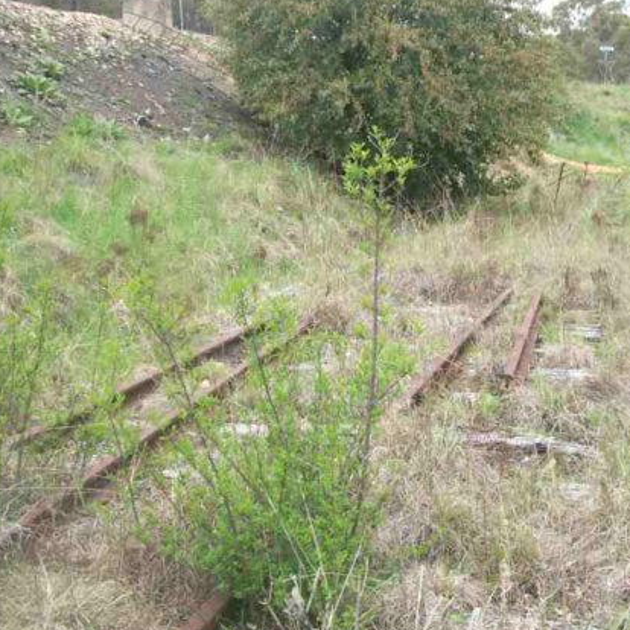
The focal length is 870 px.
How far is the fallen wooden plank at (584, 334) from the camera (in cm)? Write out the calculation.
Edge pixels: (565, 332), (603, 334)
Physical size ≈ 30.6 cm
Size in the image = √((603 - 565)² + (334 - 332)²) = 38 px
Distance from the camera = focal length · physical size / size in the image = 870 · 30.6 / 38 = 700.6 cm
